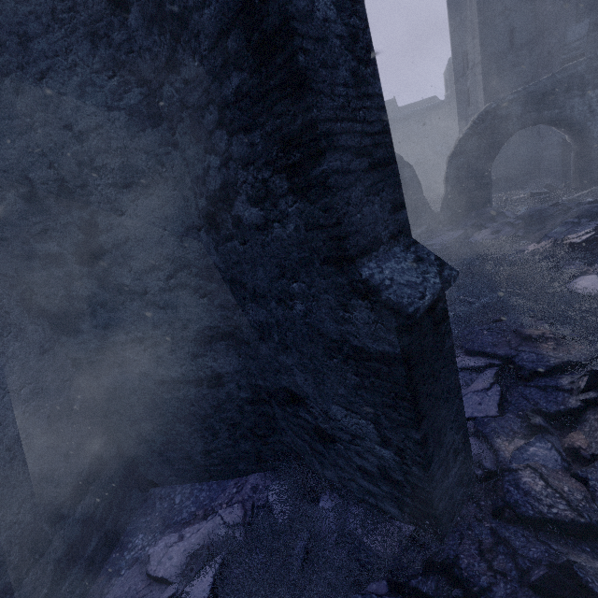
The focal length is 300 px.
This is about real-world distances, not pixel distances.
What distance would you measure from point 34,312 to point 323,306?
2.95m

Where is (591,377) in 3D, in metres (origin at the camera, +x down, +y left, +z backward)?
(0.68, -2.56, -2.62)

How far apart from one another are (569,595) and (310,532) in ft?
5.53

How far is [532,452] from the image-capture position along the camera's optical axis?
7.68 ft

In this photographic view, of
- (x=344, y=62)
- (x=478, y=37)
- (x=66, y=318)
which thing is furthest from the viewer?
(x=478, y=37)

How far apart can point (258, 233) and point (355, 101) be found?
0.93 m

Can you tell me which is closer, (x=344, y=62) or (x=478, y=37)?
(x=344, y=62)

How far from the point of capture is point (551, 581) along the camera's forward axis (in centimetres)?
152

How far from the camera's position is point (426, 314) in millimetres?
1769

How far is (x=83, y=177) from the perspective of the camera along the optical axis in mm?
2494

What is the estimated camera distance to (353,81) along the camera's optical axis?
1.53 meters

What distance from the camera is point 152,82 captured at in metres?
2.14

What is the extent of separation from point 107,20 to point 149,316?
2264mm

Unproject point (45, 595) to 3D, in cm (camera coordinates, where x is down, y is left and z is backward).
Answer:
(245, 210, -247)

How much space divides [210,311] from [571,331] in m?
4.49

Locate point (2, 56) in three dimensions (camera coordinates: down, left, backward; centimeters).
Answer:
(-182, 222, -224)

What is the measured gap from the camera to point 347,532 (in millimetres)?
2369

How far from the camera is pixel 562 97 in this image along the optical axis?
962 centimetres

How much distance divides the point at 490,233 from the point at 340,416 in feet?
29.1

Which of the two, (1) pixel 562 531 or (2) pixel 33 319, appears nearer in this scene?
(1) pixel 562 531

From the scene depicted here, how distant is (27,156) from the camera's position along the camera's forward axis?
248cm

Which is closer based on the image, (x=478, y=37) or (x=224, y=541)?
(x=224, y=541)

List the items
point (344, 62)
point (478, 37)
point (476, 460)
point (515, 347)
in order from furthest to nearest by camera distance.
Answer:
point (478, 37) > point (515, 347) > point (476, 460) > point (344, 62)
